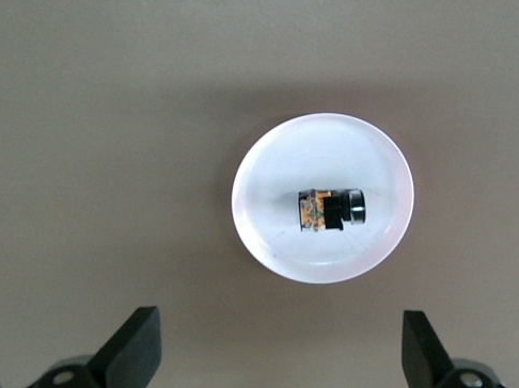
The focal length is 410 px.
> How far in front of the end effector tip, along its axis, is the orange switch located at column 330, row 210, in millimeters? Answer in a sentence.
Looking down the gripper's axis, the fingertips are behind the orange switch located at column 330, row 210 by 244 millimeters.
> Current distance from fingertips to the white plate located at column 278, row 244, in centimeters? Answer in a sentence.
The white plate located at column 278, row 244 lies roughly 28.4 centimeters from the fingertips.
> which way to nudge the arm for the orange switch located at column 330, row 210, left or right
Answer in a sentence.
To line up with the orange switch located at column 330, row 210, the gripper must shift right.
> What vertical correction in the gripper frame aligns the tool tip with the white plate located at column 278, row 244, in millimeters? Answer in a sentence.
The gripper's vertical error to the white plate located at column 278, row 244, expressed in its own frame, is 53 millimeters down.
